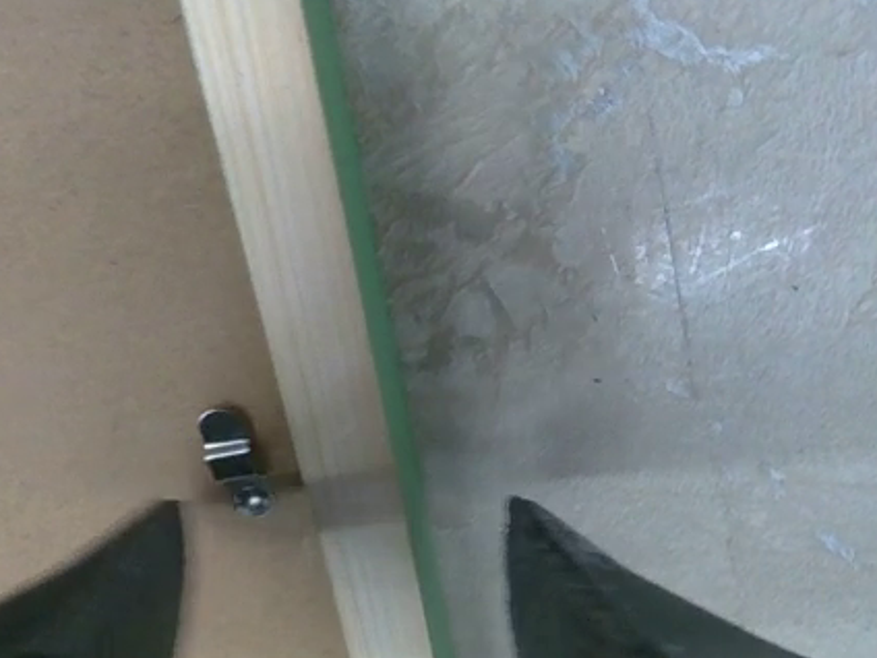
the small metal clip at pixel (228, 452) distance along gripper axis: 1.7 centimetres.
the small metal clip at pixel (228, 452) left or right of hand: Left.
